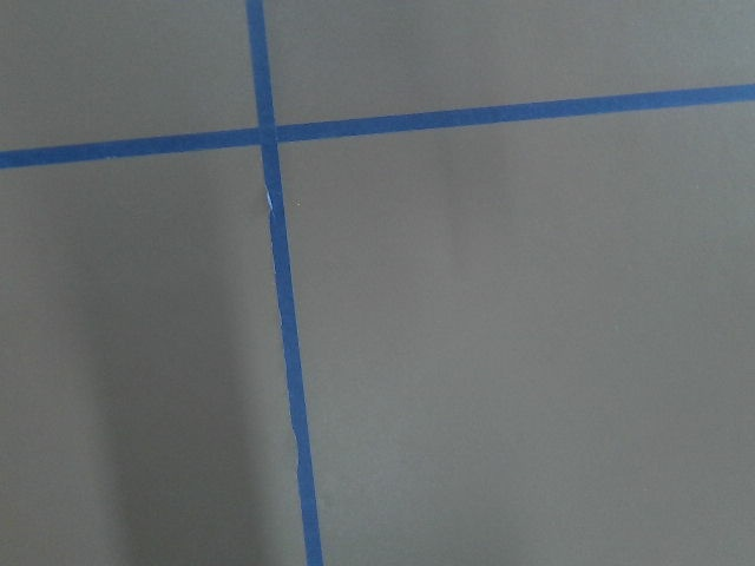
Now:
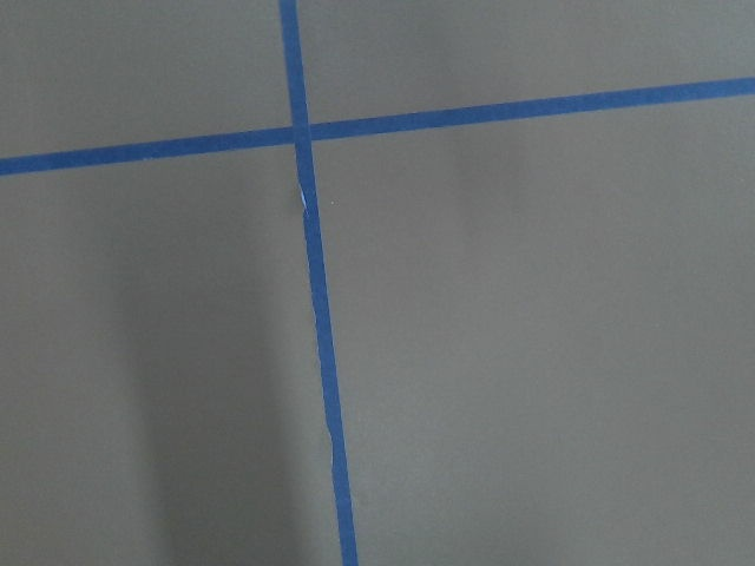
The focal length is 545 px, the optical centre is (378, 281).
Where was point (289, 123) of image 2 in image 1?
[255, 124]
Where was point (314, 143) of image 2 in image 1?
[280, 145]
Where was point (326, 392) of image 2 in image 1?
[291, 393]
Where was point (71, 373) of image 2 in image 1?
[29, 375]
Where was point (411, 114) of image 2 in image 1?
[377, 118]
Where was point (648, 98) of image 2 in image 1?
[607, 106]
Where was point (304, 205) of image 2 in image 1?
[270, 206]
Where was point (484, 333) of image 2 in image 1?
[448, 334]
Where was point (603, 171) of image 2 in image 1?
[564, 177]
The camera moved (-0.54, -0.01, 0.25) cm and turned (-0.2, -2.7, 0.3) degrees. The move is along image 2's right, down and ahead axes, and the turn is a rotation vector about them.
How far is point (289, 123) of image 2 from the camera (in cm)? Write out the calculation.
In image 1: (255, 124)
Lens distortion: small
With the camera's turn undone = (255, 124) rotated by (0.2, 2.7, -0.3) degrees = (281, 124)
Disparity in x = 281 - 289 = -8 px, too small to triangulate
Depth by eye ~ 32.7 cm
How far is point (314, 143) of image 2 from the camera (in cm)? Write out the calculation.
In image 1: (280, 145)
Lens distortion: small
With the camera's turn undone = (280, 145) rotated by (0.2, 2.7, -0.3) degrees = (306, 144)
Disparity in x = 306 - 314 = -8 px, too small to triangulate
Depth by eye ~ 32.8 cm
